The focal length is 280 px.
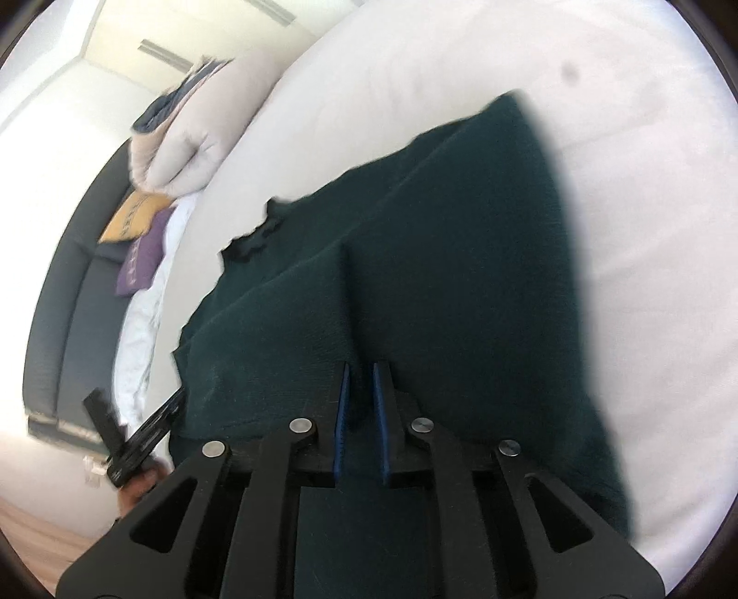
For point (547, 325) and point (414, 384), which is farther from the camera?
point (414, 384)

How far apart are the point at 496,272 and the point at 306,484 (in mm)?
104

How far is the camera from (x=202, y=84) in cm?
78.9

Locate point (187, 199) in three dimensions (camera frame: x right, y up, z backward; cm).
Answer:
(-77.8, 43.5, -104.1)

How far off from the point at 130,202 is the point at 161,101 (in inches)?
24.88

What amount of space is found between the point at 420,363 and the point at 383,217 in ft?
0.282

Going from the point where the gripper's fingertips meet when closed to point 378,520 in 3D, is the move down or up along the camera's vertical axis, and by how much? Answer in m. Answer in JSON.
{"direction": "down", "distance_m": 0.073}

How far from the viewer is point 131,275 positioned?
1.034m

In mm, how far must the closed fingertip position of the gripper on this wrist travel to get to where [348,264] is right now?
66

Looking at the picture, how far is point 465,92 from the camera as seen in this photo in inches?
5.77

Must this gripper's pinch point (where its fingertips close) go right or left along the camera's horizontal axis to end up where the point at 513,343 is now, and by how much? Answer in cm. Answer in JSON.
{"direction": "right", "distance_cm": 5.8}

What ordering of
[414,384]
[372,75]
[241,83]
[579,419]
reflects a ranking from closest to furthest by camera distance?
[579,419] < [414,384] < [372,75] < [241,83]

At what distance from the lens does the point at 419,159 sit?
0.532ft

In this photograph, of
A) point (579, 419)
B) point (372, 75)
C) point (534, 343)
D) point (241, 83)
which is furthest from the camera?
point (241, 83)

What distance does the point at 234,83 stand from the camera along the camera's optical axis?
2.676 feet

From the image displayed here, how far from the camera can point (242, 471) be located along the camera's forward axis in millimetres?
62

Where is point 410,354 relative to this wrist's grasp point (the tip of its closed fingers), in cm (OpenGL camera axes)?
(2.2, 1.0, 0.2)

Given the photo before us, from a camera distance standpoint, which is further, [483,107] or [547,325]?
[483,107]

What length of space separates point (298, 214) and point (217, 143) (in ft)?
2.878

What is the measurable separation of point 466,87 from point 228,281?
0.295 meters

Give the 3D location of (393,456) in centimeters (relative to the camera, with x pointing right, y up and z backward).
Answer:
(0.9, -4.5, -6.9)

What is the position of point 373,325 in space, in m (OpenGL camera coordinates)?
(0.006, -0.015, -0.143)

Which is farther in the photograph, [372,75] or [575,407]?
[372,75]

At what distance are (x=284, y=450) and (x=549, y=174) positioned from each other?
5.76 inches

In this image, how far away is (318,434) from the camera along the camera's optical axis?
0.257 ft

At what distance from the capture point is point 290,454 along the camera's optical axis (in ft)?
0.218

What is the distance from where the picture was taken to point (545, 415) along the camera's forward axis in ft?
0.265
